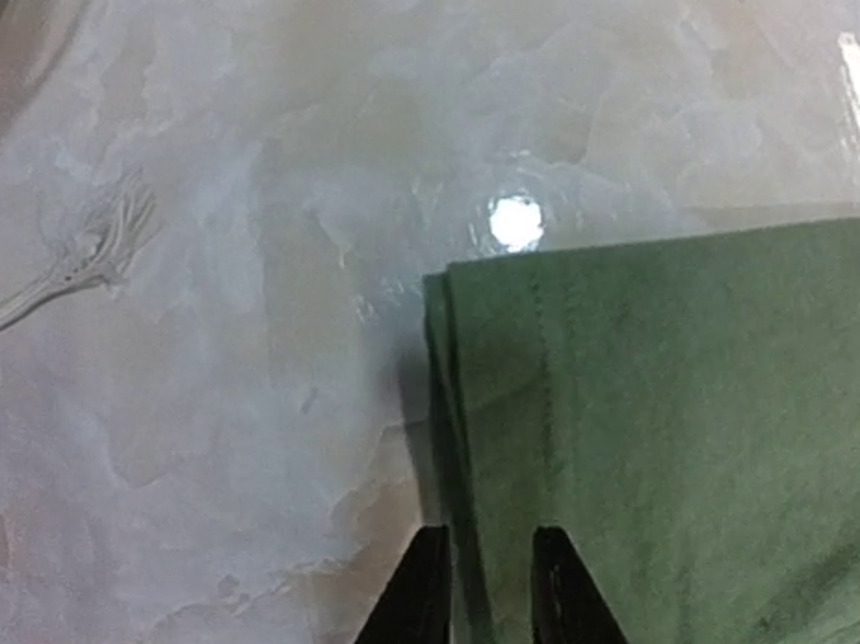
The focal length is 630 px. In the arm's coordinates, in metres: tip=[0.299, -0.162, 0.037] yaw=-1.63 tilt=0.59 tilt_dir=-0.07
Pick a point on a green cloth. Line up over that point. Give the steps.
Green cloth: at (801, 438)
Where the gripper would land: (489, 500)
Gap right in the image ≈ 0.074 m
Gap up in the image ≈ 0.010 m
Image right, in the arm's axes = (cos(yaw), sin(yaw)) = (cos(-1.63), sin(-1.63)) = (-0.059, -0.998)
Image up, in the arm's axes = (-sin(yaw), cos(yaw)) = (0.998, -0.059)
Move = gap right × image right + gap up × image up = 0.074 × (-0.059, -0.998) + 0.010 × (0.998, -0.059) = (0.006, -0.074) m
New position = tip + move = (0.299, -0.162) + (0.006, -0.074) = (0.305, -0.236) m
Distance to move = √(0.006² + (-0.074)²) = 0.074 m
Lined up to begin with (within 0.02 m)? 0.074 ≥ 0.02, so no
